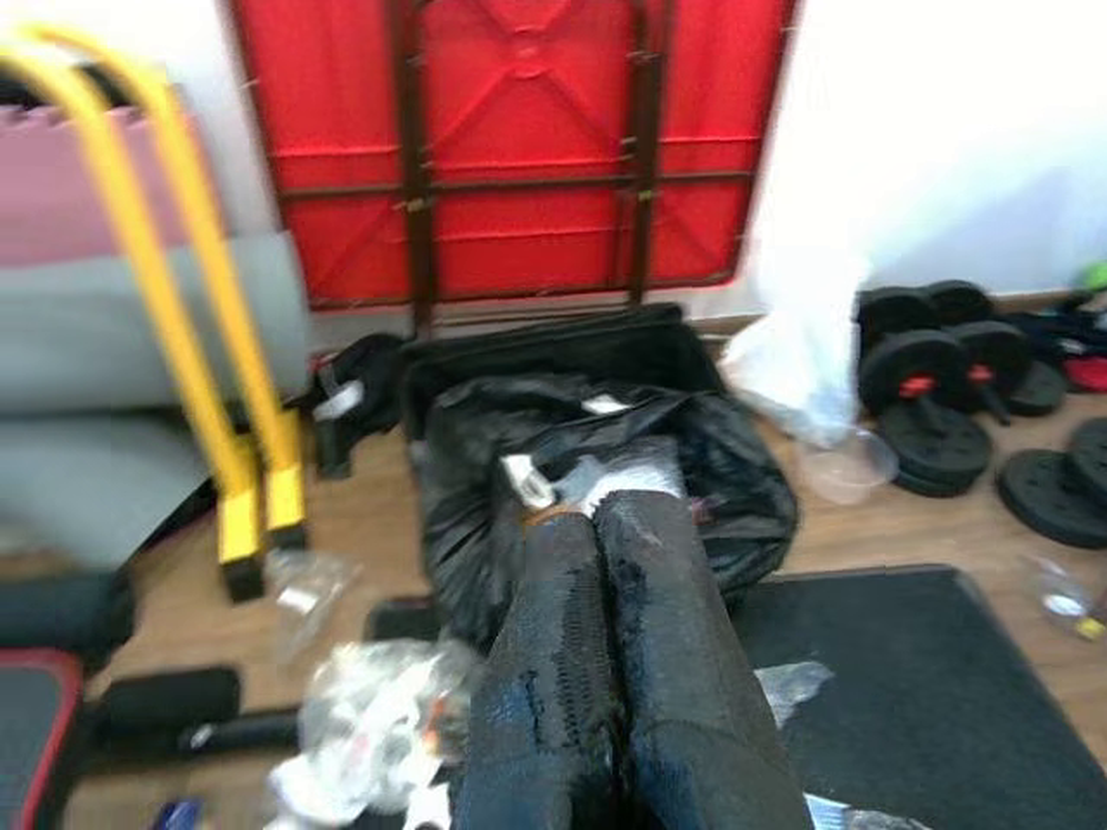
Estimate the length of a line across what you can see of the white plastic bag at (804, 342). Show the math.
True size ≈ 21.4 cm
Edges: (734, 337), (855, 347)
Size in pixels = √((855 − 734)² + (347 − 337)²) = 121 px
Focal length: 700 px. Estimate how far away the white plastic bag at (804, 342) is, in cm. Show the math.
Distance = focal length × true size / size in pixels = 700 × 21.4 / 121 = 123.8 cm
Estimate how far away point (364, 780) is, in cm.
80.0
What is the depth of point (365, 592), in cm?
103.8
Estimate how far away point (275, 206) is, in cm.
111.9
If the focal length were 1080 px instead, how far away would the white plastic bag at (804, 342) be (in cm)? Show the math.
Distance = focal length × true size / size in pixels = 1080 × 21.4 / 121 = 191.0 cm
